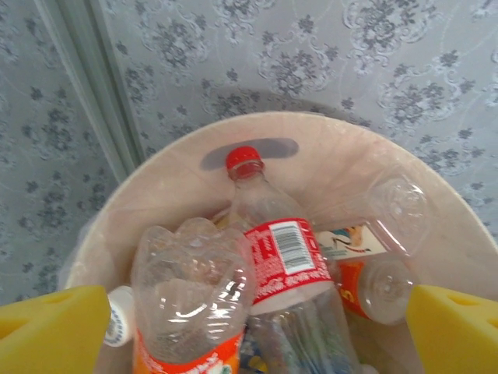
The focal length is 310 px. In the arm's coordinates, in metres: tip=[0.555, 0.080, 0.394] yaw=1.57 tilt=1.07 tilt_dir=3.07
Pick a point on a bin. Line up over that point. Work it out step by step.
Bin: at (156, 175)
Where the gripper would land: (238, 343)
Offset right in the image ≈ -0.061 m
Offset up in the image ≈ 0.109 m
Image right, in the arm's axes = (cos(yaw), sin(yaw)) = (cos(1.57), sin(1.57)) = (0.001, 1.000)
Image up, in the arm's axes = (-sin(yaw), cos(yaw)) = (-1.000, 0.001)
Move = offset right · image right + offset up · image up = -0.061 · (0.001, 1.000) + 0.109 · (-1.000, 0.001) = (-0.109, -0.061) m
Target = tip + move = (0.555, 0.080) + (-0.109, -0.061) = (0.446, 0.019) m
Length of the move = √((-0.109)² + (-0.061)²) = 0.125 m
Lined up before the move (within 0.02 m)? 0.125 ≥ 0.02, so no
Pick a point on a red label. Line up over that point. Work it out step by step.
Red label: at (272, 249)
Where the gripper would land: (238, 343)
Offset right in the image ≈ 0.021 m
Offset up in the image ≈ 0.054 m
Image right, in the arm's axes = (cos(yaw), sin(yaw)) = (cos(1.57), sin(1.57)) = (0.001, 1.000)
Image up, in the arm's axes = (-sin(yaw), cos(yaw)) = (-1.000, 0.001)
Move = offset right · image right + offset up · image up = 0.021 · (0.001, 1.000) + 0.054 · (-1.000, 0.001) = (-0.054, 0.021) m
Target = tip + move = (0.555, 0.080) + (-0.054, 0.021) = (0.501, 0.101) m
Length of the move = √((-0.054)² + 0.021²) = 0.058 m
Lined up before the move (within 0.02 m)? 0.058 ≥ 0.02, so no
